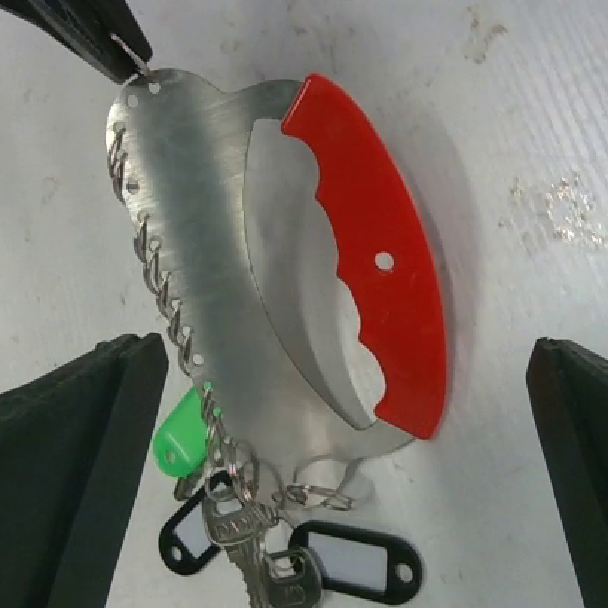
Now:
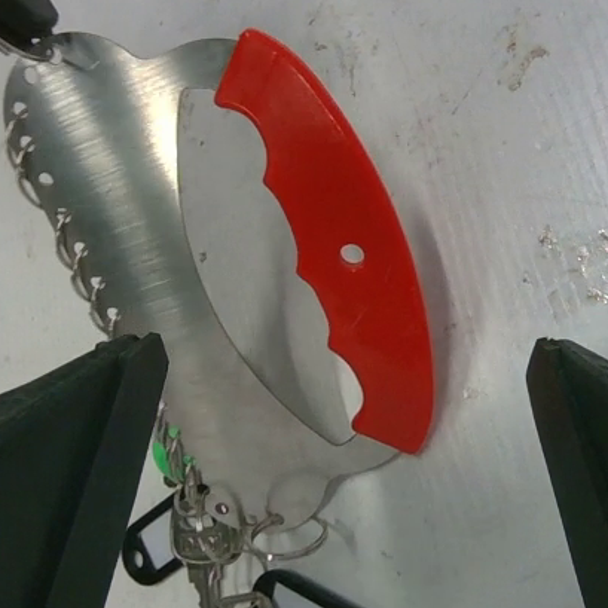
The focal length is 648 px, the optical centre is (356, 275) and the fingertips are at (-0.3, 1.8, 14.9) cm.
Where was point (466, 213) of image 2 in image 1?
[446, 173]
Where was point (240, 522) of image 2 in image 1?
[278, 492]
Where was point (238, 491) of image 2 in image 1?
[275, 466]
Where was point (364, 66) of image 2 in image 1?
[343, 47]
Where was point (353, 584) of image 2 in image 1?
[381, 521]
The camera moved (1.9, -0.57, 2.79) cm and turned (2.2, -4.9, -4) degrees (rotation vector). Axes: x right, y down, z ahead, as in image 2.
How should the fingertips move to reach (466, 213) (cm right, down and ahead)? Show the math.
Same point in image 1: (446, 173)
Lens distortion: small
Corrected for the turn = (446, 173) rotated by (-2.2, 4.9, 4) degrees = (509, 205)
Parallax in x = 509 - 466 = 43 px
Pixels from centre = 509 - 356 = 153 px
Depth = (focal length * move right - pixels from centre * move ahead) / parallax = (648 * 1.9 - 153 * 2.79) / 43 = (1231.2 - 426.87) / 43 = 804.33 / 43 = 18.7 cm
Right of the camera = (x - centre x) * depth / focal length = (466 - 356) * 18.7 / 648 = 3.2 cm
Down from the camera = (y - centre y) * depth / focal length = (213 - 275) * 18.7 / 648 = -1.8 cm
Offset = (right, down, depth) - fingertips = (3.2, -1.8, 18.7) - (-0.3, 1.8, 14.9) = (3.5, -3.6, 3.8) cm
Is that point where the fingertips would close? no
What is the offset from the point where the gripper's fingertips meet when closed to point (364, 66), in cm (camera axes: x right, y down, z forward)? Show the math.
Same point in image 1: (343, 47)
Lens distortion: small
Corrected for the turn = (343, 47) rotated by (-2.2, 4.9, 4) degrees = (413, 76)
Parallax in x = 413 - 364 = 49 px
Pixels from centre = 413 - 356 = 57 px
Depth = (focal length * move right - pixels from centre * move ahead) / parallax = (648 * 1.9 - 57 * 2.79) / 49 = (1231.2 - 159.03) / 49 = 1072.17 / 49 = 21.9 cm
Right of the camera = (x - centre x) * depth / focal length = (364 - 356) * 21.9 / 648 = 0.3 cm
Down from the camera = (y - centre y) * depth / focal length = (66 - 275) * 21.9 / 648 = -7.1 cm
Offset = (right, down, depth) - fingertips = (0.3, -7.1, 21.9) - (-0.3, 1.8, 14.9) = (0.6, -8.9, 7.0) cm
Is that point where the fingertips would close? no
